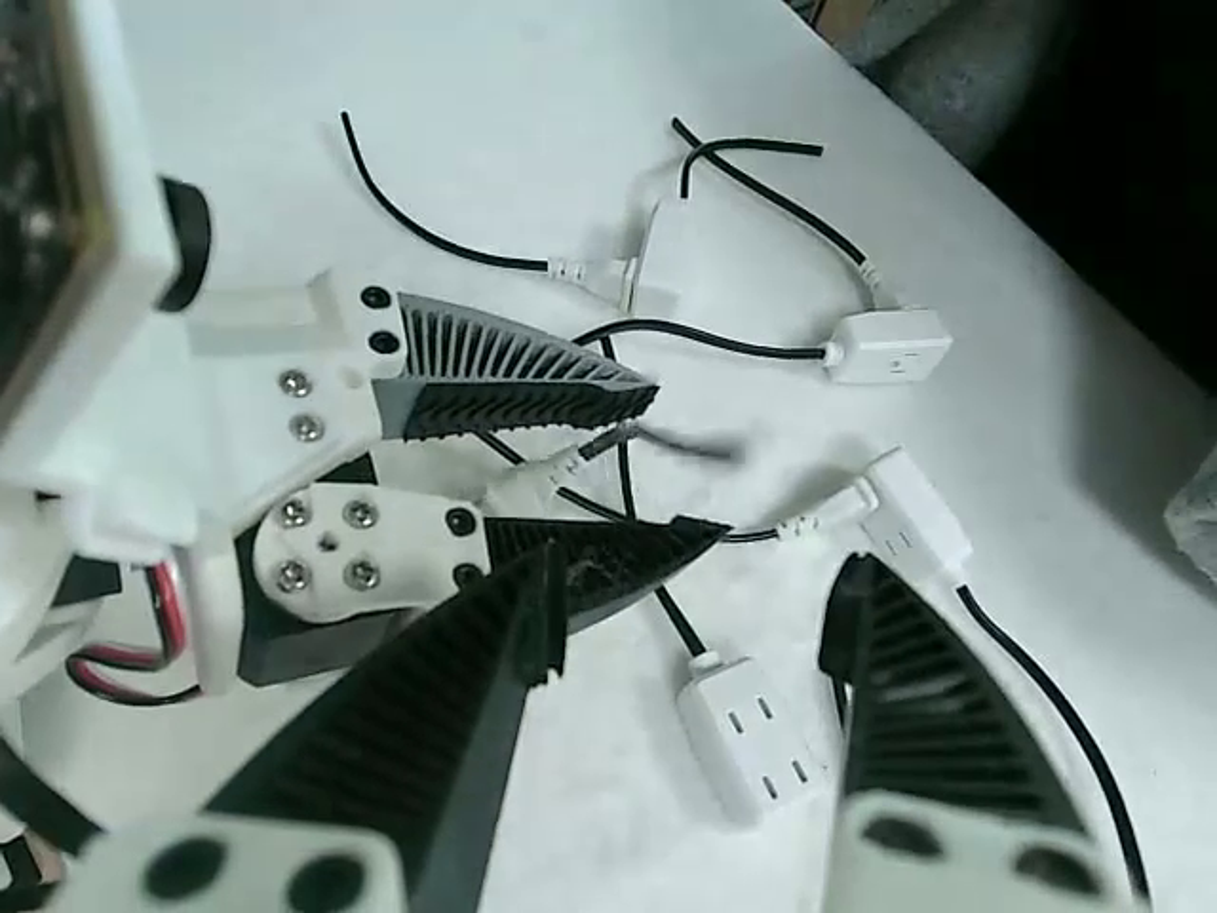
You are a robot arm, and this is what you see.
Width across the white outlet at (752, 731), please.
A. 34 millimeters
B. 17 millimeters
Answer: A
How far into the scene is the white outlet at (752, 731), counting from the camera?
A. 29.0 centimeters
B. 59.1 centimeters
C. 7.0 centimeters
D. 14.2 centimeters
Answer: A
